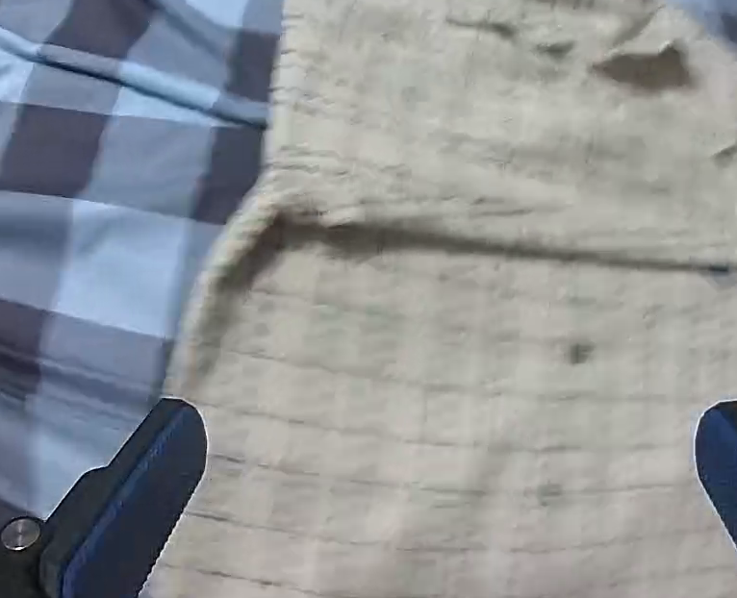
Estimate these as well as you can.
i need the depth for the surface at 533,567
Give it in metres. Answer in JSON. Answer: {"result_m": 0.38}
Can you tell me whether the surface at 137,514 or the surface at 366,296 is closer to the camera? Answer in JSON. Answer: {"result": "surface at 137,514"}
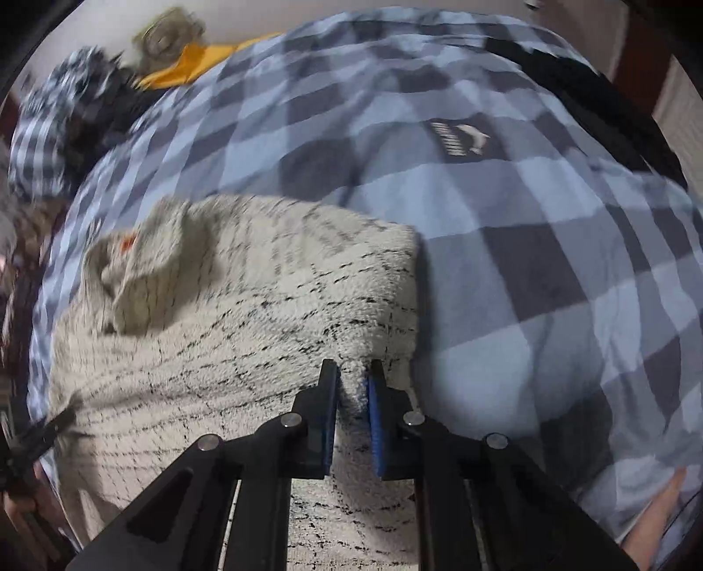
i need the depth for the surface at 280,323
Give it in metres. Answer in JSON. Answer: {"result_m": 0.14}
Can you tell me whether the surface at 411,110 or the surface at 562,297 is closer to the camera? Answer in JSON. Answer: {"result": "surface at 562,297"}
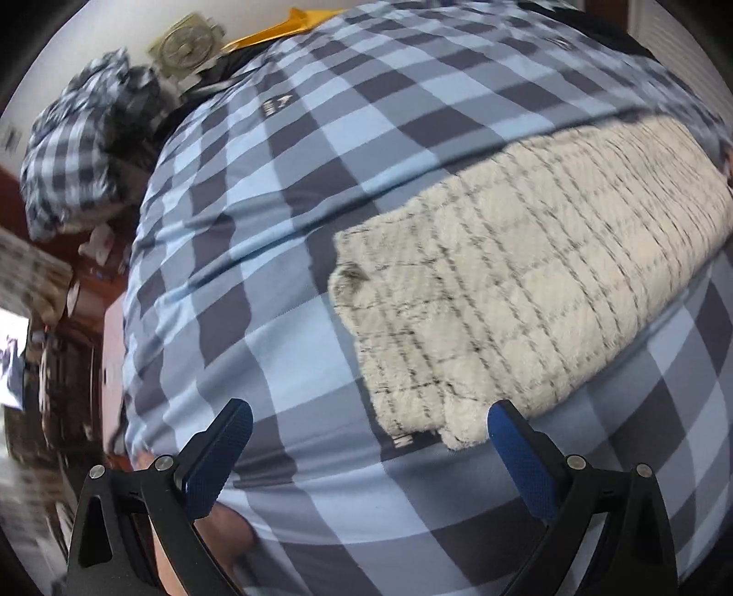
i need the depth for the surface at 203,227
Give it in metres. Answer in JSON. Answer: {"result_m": 0.31}
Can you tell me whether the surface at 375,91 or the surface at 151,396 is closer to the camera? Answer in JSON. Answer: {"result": "surface at 151,396"}
